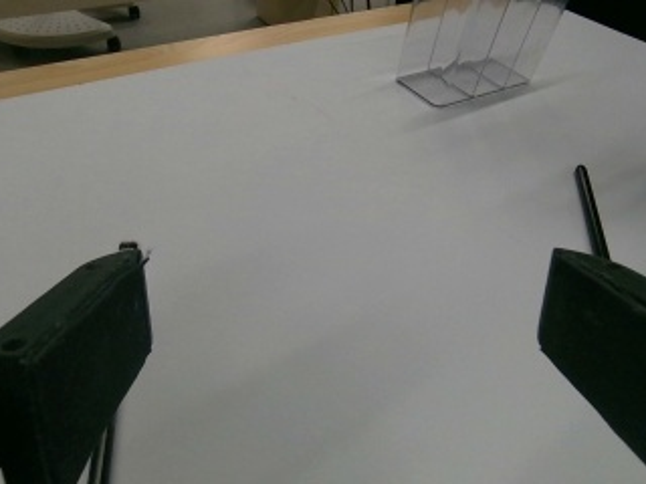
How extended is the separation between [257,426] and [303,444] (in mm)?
21

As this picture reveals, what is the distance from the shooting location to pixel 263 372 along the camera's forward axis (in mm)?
199

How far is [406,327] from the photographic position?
0.225 meters

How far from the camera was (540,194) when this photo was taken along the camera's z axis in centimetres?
31.2

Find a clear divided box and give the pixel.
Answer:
(477,55)

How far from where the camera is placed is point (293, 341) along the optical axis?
0.212 meters

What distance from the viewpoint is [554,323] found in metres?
0.096

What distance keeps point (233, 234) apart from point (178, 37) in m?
1.874

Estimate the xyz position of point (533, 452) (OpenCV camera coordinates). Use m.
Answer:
(0.088, 0.089, 0.188)

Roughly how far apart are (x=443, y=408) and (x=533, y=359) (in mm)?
57

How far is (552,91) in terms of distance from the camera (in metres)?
0.421

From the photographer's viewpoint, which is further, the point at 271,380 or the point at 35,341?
the point at 271,380

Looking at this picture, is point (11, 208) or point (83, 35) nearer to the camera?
point (11, 208)

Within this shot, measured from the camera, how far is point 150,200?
0.885ft

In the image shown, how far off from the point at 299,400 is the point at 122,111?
0.267m

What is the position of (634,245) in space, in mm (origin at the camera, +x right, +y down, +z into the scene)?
(196, 2, 285)

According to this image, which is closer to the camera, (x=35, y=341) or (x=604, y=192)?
(x=35, y=341)

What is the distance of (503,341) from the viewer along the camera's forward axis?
22.5 cm
